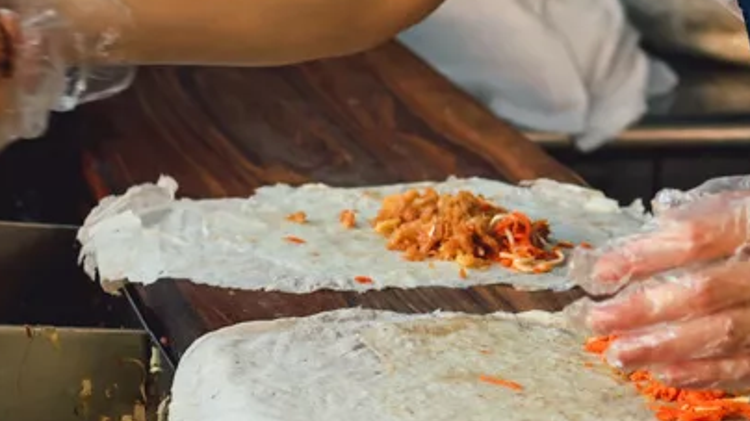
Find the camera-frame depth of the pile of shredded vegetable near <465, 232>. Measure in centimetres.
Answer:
around 140 centimetres
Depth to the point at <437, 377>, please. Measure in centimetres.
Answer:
around 122 centimetres
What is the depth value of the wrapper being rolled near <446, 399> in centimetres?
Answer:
around 120 centimetres
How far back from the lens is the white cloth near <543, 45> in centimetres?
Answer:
around 197 centimetres
